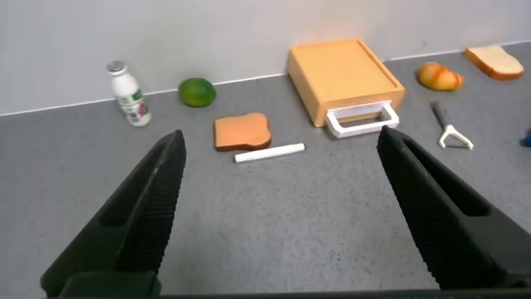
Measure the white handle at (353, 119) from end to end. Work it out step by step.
True size: about 14.9 cm
Opposite edges: (328, 124), (396, 113)
Apparent size = sqrt((396 - 328)^2 + (124 - 113)^2) = 69 px
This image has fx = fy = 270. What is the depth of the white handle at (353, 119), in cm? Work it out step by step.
Depth = focal length * true size / apparent size = 270 * 14.9 / 69 = 58.3 cm
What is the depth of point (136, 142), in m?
0.572
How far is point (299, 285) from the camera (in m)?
0.402
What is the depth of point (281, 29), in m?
0.620
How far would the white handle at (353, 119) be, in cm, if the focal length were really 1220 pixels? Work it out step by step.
Depth = focal length * true size / apparent size = 1220 * 14.9 / 69 = 263.4 cm
